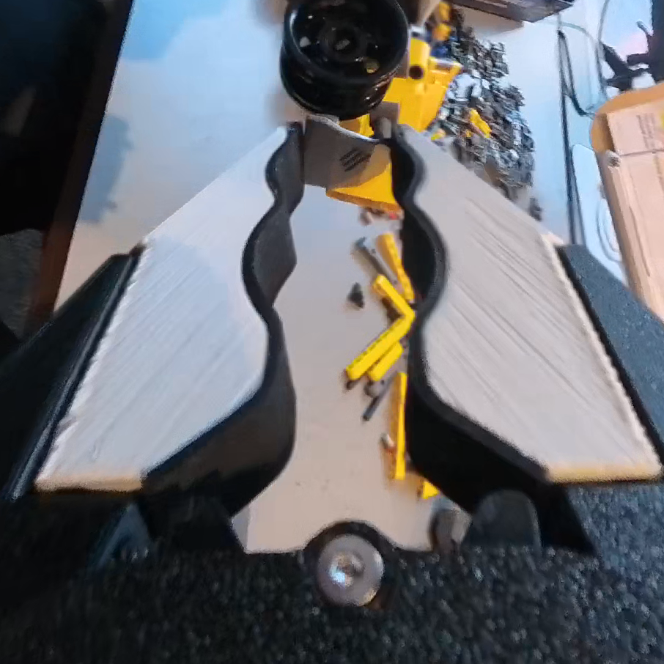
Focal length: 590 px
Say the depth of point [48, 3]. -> 0.375 metres.
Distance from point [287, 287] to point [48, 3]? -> 0.260 metres.
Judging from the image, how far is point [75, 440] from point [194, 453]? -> 0.014 metres.
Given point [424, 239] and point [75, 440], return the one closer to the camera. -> Point [75, 440].
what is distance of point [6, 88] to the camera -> 0.358 metres.
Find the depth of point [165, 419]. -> 0.074 metres.
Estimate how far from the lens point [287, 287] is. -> 0.384 metres.
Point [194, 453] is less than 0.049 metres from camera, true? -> No.
